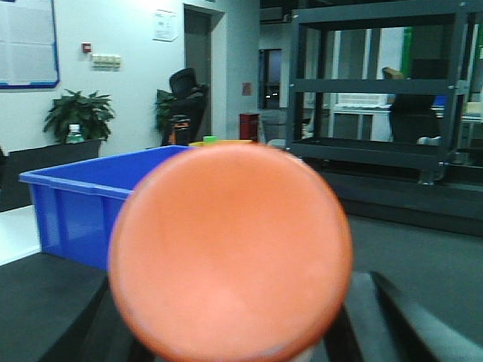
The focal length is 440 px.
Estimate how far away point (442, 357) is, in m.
0.073
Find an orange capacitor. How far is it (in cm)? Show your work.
Position in the image: (229, 264)
Edge pixels: (127, 200), (335, 319)
Span in pixels = sqrt((335 - 127)^2 + (319 - 200)^2) = 240 px
Actual span: about 4.8 cm
Depth = focal length * actual span / span in pixels = 440 * 4.8 / 240 = 8.8 cm
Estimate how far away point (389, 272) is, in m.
0.878
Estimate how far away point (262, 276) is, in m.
0.085
